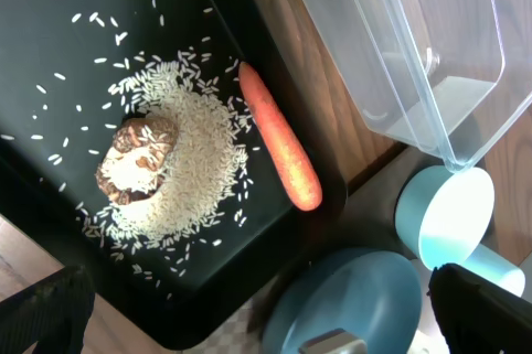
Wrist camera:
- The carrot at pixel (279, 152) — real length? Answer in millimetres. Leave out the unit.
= 131
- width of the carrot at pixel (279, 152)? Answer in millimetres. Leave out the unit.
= 24
